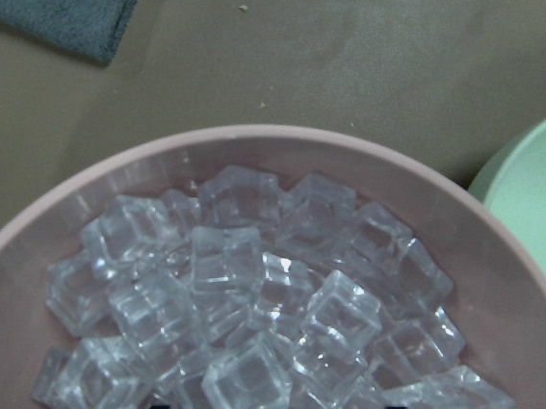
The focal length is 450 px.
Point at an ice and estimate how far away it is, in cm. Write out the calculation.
Pixel: (341, 312)
Edges: (314, 295), (372, 338)
Size in the image = √((372 - 314)² + (338 - 295)²) = 72 px
Physical size ≈ 2.7 cm
Depth = focal length · physical size / size in the image = 450 · 2.7 / 72 = 16.9 cm
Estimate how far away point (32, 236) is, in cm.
16.3
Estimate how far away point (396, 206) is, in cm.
17.6
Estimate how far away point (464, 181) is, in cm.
22.6
